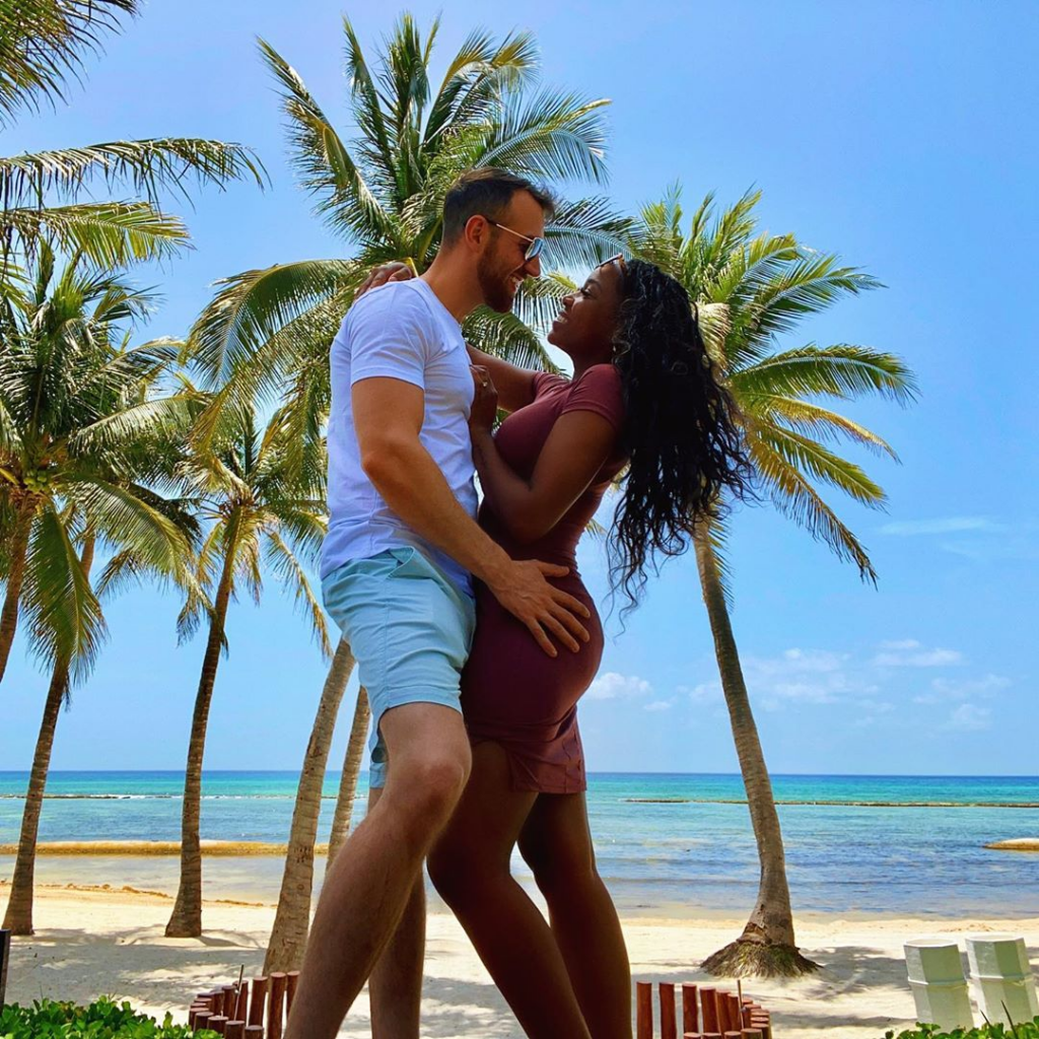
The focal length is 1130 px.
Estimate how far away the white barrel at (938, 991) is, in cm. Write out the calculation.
Edges: (933, 940), (948, 1031)
Physical span ≈ 29.9 cm
Span in the image = √((948 − 933)² + (1031 − 940)²) = 92 px
Depth = focal length × physical span / span in the image = 1130 × 29.9 / 92 = 367.2 cm
